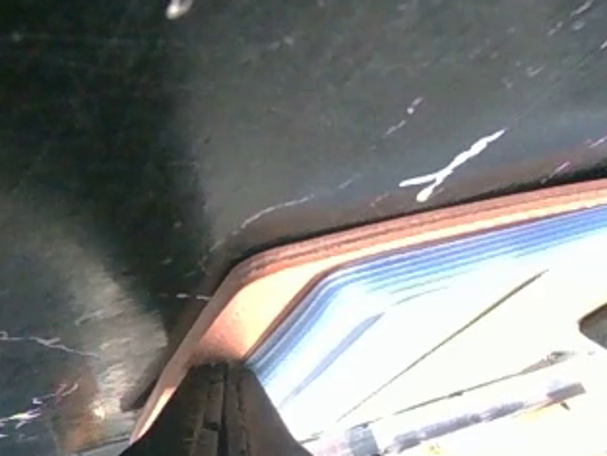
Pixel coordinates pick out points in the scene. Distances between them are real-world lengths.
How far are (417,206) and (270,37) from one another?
0.053 meters

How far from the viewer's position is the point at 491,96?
0.084 meters

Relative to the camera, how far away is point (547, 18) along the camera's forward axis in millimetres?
73

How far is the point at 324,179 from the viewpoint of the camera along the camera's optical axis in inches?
3.48

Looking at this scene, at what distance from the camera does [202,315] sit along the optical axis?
4.64 inches

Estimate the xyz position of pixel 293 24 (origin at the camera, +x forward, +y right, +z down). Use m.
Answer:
(0.059, -0.001, -0.014)

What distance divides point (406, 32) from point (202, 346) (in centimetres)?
7.1

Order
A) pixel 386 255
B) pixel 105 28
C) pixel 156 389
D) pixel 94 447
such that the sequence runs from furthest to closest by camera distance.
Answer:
pixel 94 447, pixel 156 389, pixel 386 255, pixel 105 28

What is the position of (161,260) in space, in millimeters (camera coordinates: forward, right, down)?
(93, -16, 4)

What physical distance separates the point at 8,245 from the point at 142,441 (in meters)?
0.036

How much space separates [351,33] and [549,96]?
0.114ft

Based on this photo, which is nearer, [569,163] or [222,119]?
[222,119]

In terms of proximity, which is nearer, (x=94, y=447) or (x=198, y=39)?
(x=198, y=39)

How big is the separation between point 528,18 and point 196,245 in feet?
0.136

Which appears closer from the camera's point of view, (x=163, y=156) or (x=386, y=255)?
(x=163, y=156)

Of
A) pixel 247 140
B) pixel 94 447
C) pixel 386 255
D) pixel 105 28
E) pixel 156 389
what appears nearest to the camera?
pixel 105 28

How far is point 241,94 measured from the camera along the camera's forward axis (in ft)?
0.212

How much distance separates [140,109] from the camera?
0.061m

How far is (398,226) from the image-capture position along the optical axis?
0.364 ft

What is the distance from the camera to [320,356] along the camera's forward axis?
0.149 meters

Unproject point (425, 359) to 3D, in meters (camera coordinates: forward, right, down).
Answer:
(0.178, 0.025, 0.028)

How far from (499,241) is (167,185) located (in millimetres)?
64

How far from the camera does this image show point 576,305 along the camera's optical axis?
7.00 inches
